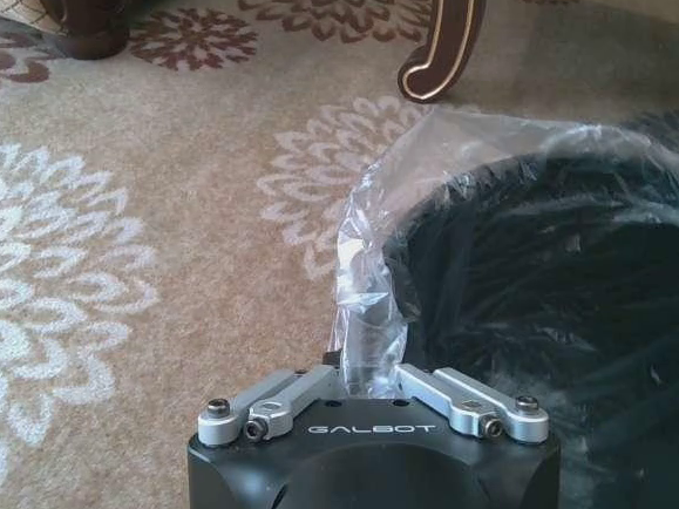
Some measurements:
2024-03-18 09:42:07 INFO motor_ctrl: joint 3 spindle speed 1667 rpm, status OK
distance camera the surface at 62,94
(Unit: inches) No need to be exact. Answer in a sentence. That's 26 in.
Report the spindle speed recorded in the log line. 1667 rpm
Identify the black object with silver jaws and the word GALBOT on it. It is a robot gripper.
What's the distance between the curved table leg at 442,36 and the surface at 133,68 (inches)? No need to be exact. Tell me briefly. Around 19 in.
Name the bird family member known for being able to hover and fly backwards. Hummingbird
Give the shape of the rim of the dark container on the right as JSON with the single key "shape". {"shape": "round"}
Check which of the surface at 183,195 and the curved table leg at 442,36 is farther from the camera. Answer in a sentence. That would be the curved table leg at 442,36.
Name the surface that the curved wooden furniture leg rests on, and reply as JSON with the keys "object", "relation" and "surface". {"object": "curved wooden furniture leg", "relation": "on", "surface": "patterned carpet"}
